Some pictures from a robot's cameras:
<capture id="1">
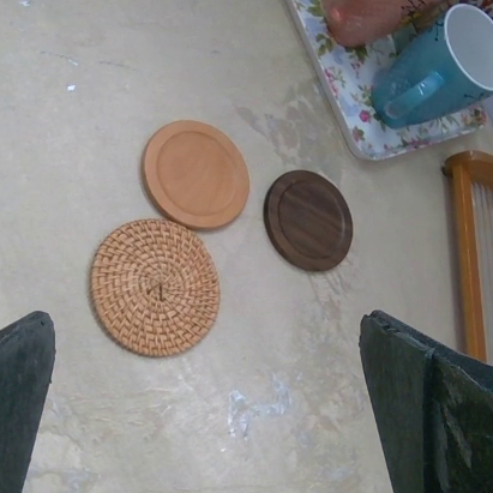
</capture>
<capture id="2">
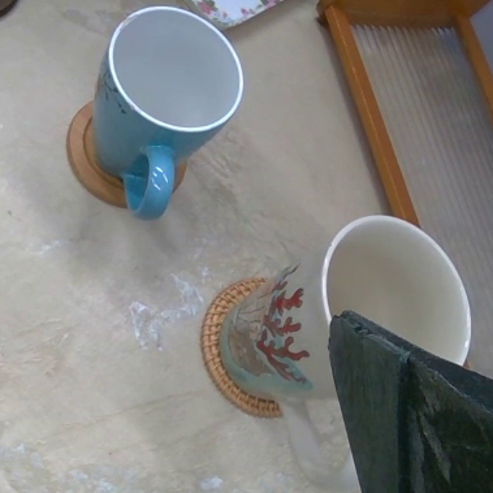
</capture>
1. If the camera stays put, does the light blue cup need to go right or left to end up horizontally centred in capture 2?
right
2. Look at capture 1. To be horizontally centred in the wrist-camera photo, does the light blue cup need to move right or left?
left
